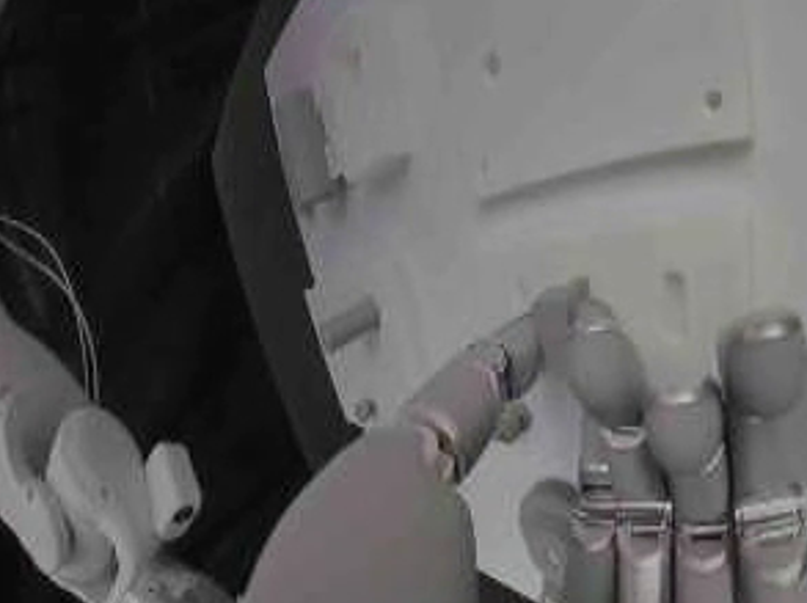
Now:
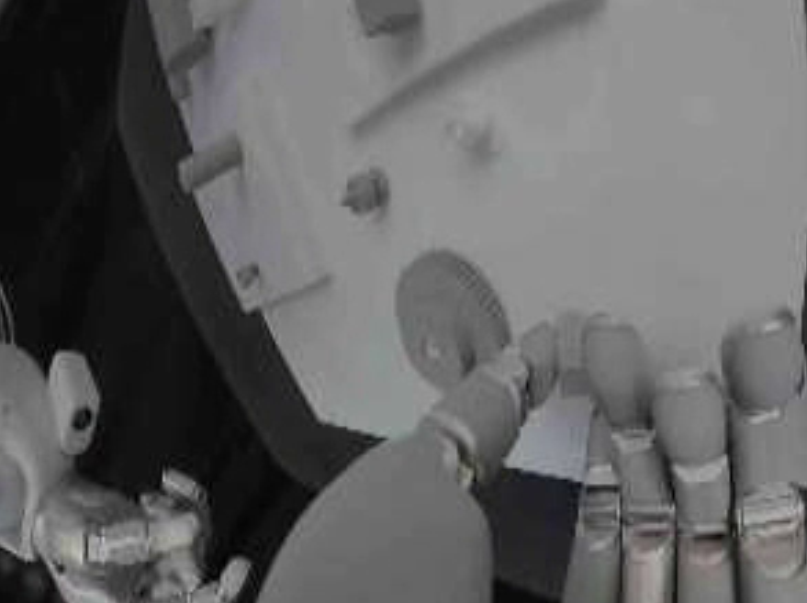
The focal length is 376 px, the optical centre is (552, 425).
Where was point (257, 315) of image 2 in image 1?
[350, 417]
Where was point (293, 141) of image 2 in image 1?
[431, 333]
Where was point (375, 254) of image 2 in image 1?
[503, 456]
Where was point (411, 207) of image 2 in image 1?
[548, 445]
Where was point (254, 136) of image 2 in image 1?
[391, 311]
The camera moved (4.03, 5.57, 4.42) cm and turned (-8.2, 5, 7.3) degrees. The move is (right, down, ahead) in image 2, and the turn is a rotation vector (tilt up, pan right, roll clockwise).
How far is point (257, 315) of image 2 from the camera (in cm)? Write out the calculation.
Same point in image 1: (350, 417)
Lens distortion: too large to triangulate
Depth ≈ 27.9 cm
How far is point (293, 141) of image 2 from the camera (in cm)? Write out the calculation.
Same point in image 1: (431, 333)
Lens distortion: too large to triangulate
Depth ≈ 14.1 cm
